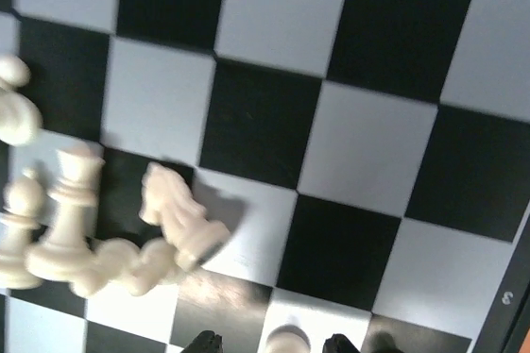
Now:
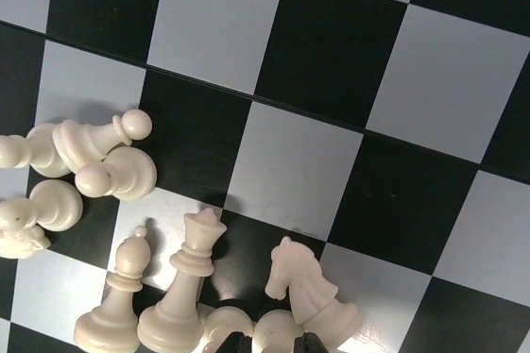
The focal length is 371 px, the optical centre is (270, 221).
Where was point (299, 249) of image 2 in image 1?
[166, 174]
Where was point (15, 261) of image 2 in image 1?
out of view
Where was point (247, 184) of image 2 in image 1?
[120, 119]
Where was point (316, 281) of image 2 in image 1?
[180, 202]
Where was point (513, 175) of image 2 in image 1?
[357, 84]
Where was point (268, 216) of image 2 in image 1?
[142, 148]
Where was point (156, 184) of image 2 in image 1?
[42, 126]
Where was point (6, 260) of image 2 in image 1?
out of view
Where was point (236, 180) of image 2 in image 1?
[111, 116]
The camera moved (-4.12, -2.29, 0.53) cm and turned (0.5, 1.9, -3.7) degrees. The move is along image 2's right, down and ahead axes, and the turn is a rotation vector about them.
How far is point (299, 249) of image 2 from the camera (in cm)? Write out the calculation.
In image 1: (166, 174)
Lens distortion: small
With the camera's turn undone = (166, 174) rotated by (-0.5, -1.9, 3.7) degrees = (156, 170)
Disparity in x = 156 - 299 = -143 px
Pixels from centre = 156 - 270 = -114 px
Depth = (focal length · move right - pixels from centre · move ahead) / disparity = (371 · (-4.12) - (-114) · 0.53) / (-143) = (-1528.52 - (-60.42)) / (-143) = -1468.1 / (-143) = 10.3 cm
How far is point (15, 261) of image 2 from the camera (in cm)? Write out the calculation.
In image 1: out of view, so can't triangulate
Depth by eye ≈ 12.3 cm
